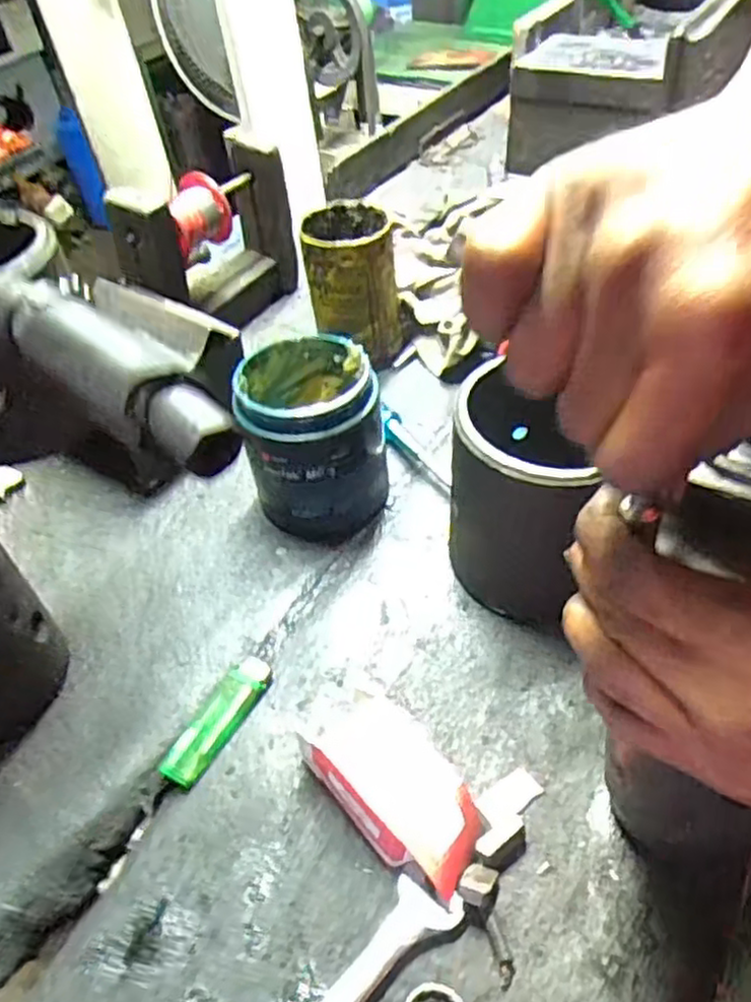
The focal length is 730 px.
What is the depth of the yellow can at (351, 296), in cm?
59.9
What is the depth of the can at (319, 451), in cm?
48.7
